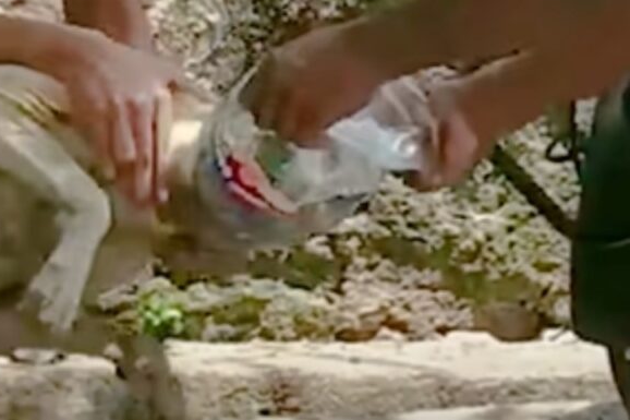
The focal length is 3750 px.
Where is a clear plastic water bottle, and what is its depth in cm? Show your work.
Pixel: (306, 176)
Endpoints: (200, 195), (425, 131)
Size in the image = sqrt((425 - 200)**2 + (195 - 131)**2) = 234 px
Physical size ~ 26.0 cm
Distance = focal length * physical size / size in the image = 3750 * 26.0 / 234 = 416.7 cm
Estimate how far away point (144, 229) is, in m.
4.447
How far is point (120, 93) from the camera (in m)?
4.334
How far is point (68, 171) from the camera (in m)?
4.380
